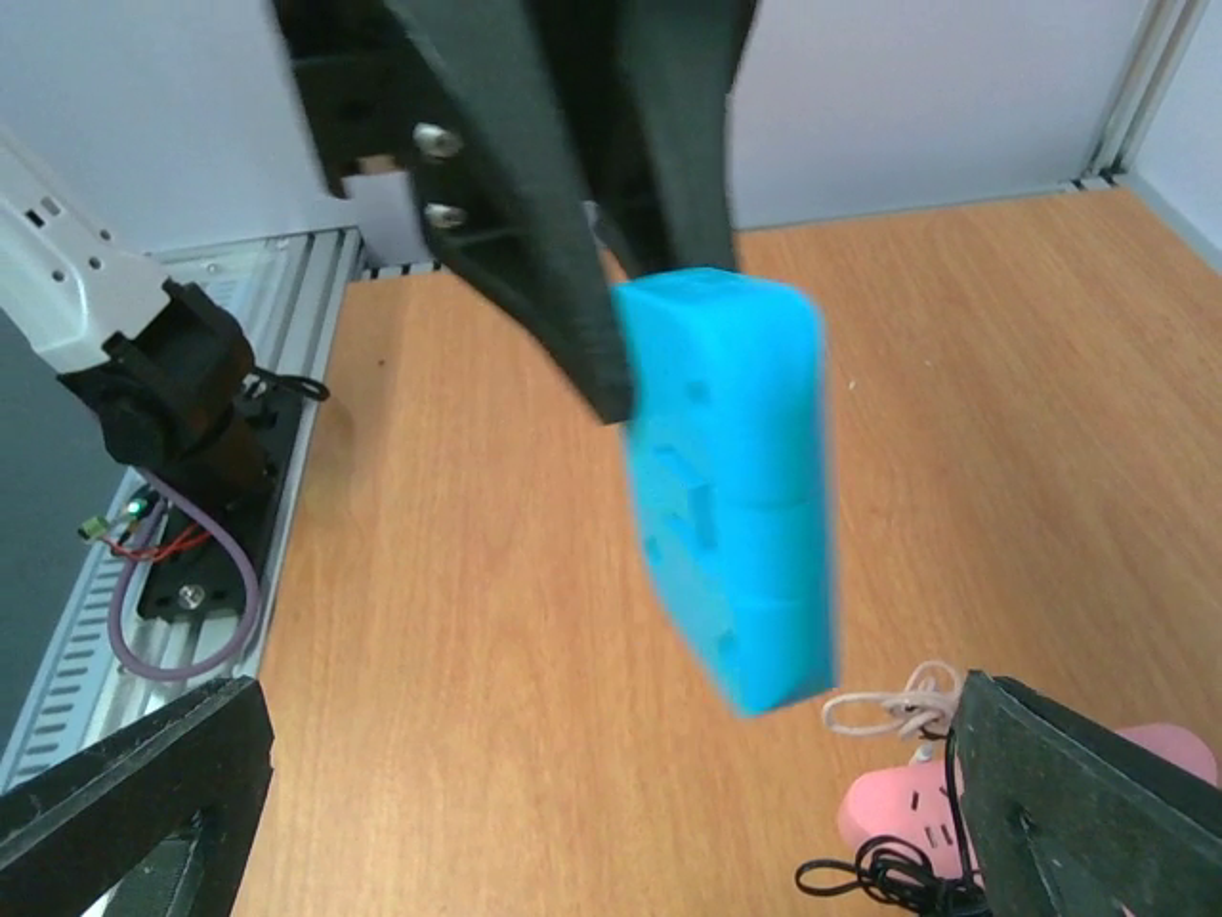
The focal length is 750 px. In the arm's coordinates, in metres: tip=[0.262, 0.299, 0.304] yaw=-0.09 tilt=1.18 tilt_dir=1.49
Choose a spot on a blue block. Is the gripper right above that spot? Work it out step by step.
Blue block: at (728, 430)
Where the gripper would land: below the picture
Error right in the picture ≈ 0.016 m
Error up in the picture ≈ 0.027 m
Picture right, in the arm's axes = (cos(yaw), sin(yaw)) = (cos(-0.09), sin(-0.09)) = (0.996, -0.090)
Picture up, in the arm's axes = (-sin(yaw), cos(yaw)) = (0.090, 0.996)
Move = error right * picture right + error up * picture up = 0.016 * (0.996, -0.090) + 0.027 * (0.090, 0.996) = (0.018, 0.025) m
Goal = tip + move = (0.262, 0.299) + (0.018, 0.025) = (0.280, 0.324) m
Length of the move = sqrt(0.018^2 + 0.025^2) = 0.031 m
Lined up (within 0.02 m)? 0.031 >= 0.02, so no
